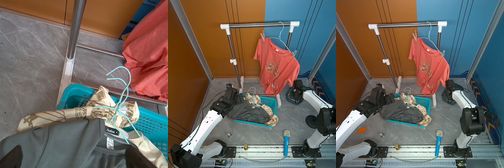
Distance and direction, both horizontal and vertical, from the gripper's aim to the grey t-shirt at [66, 153]? I need it in millimeters. Number only. Use signs: + is left and down.

(+17, +100)

Q: how far are the fingertips from the cream patterned cloth at [103, 99]? I need it in millimeters. Number only.

169

What's the camera's distance to the grey t-shirt at [66, 153]? I need it in millimeters. Number only.

198

